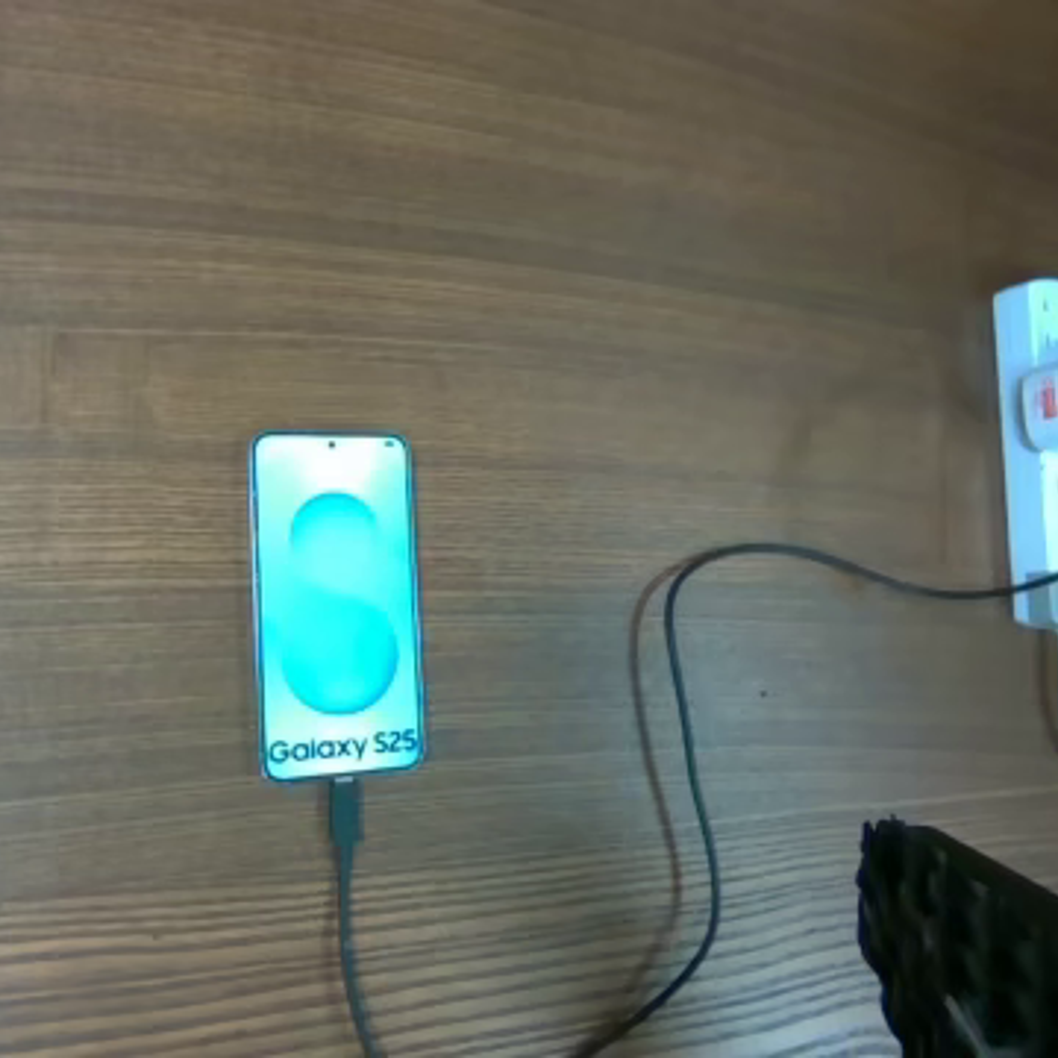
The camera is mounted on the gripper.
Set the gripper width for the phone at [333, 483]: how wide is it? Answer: 70 mm.
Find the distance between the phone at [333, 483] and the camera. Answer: 412 mm.
